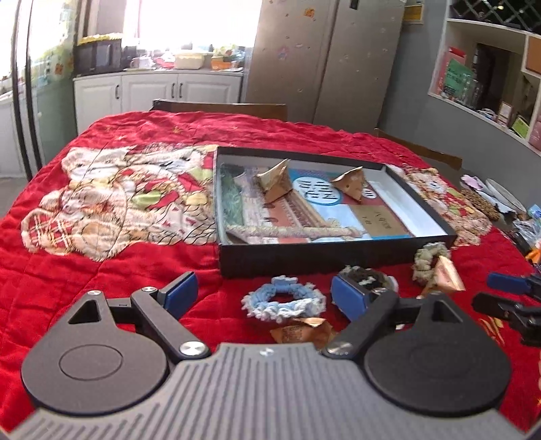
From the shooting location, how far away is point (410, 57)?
1187mm

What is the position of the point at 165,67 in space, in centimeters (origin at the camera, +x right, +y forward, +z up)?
(-76.7, 155.3, 111.2)

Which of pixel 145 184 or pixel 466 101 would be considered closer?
pixel 145 184

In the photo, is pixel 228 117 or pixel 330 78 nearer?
pixel 228 117

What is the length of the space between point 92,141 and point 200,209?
1.087 feet

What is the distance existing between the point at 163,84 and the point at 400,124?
1.637m

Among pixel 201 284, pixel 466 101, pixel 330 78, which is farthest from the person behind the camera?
pixel 330 78

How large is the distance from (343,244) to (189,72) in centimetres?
175.7

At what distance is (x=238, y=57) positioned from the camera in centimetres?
162.7

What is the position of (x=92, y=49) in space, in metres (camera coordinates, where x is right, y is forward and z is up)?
(-1.322, 1.235, 1.248)

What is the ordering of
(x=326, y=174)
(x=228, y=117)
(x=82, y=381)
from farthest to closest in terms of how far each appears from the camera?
(x=228, y=117) → (x=326, y=174) → (x=82, y=381)

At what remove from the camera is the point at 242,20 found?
1.639 meters

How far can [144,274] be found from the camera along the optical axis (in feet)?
0.675

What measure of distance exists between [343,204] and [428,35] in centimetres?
153.6

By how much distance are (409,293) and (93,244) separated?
347 mm

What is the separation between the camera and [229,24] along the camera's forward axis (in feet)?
5.446

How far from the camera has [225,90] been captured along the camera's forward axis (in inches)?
63.68

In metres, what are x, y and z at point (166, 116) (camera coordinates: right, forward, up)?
(-0.243, 0.537, 0.236)

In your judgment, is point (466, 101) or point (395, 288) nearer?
point (395, 288)

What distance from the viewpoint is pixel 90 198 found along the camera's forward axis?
0.274 meters

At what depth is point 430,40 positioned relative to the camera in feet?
3.256

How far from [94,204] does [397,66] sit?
5.962ft

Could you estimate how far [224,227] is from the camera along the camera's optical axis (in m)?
0.262
